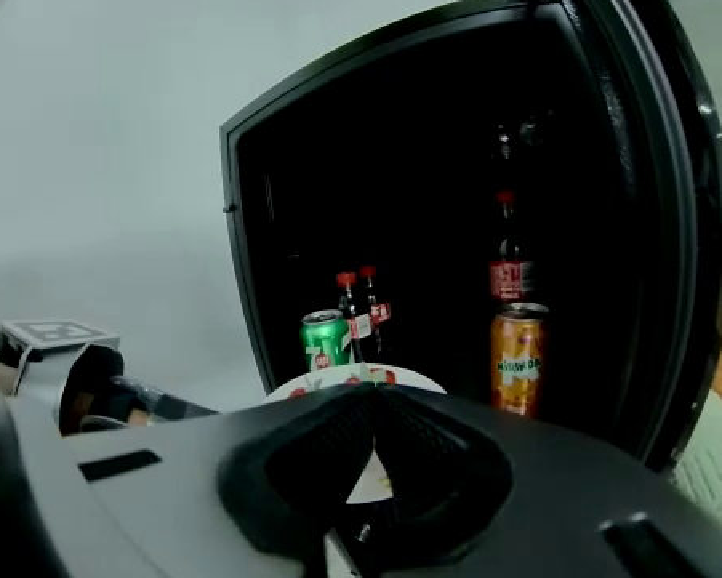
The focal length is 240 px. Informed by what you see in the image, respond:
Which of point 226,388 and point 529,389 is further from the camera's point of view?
point 226,388

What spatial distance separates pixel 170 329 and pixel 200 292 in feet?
0.348

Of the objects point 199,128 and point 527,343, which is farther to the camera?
point 199,128

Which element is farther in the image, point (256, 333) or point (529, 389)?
point (256, 333)

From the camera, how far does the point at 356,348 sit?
345 millimetres

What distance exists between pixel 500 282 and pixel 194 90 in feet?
2.582

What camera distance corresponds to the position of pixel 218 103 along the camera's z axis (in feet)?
1.608

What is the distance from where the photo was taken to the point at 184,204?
47.0 centimetres

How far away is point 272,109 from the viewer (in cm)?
19.1

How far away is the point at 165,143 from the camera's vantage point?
1.364 ft

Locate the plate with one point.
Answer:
(417, 378)

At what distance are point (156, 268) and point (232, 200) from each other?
0.351 m

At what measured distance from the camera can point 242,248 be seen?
25.4 centimetres

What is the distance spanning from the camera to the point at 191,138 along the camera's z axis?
457 mm

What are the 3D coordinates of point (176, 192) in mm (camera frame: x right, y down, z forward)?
(-419, -208, 453)

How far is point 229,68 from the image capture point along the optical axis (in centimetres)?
49.0

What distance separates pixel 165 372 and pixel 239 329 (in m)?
0.200

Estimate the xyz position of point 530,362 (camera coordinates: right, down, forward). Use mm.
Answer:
(152, 69, 187)
